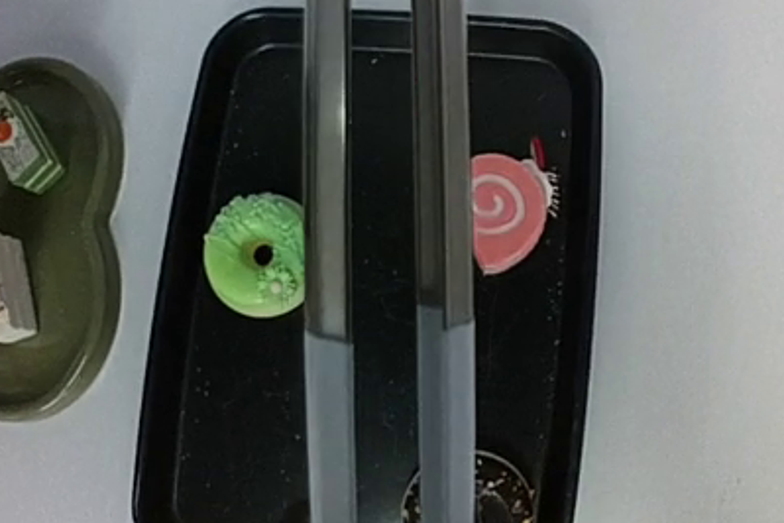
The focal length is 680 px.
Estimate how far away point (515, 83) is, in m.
0.403
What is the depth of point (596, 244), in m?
0.352
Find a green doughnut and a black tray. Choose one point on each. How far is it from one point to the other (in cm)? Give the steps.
Green doughnut: at (254, 240), depth ≈ 37.0 cm
Black tray: at (221, 466), depth ≈ 36.0 cm
Gap across the image ≈ 13.4 cm
Depth gap = 37.0 - 36.0 = 1.0 cm
Distance = √(gap across the image² + depth gap²) = √(13.4² + 1.0²) = 13.4 cm
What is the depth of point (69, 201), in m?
0.408
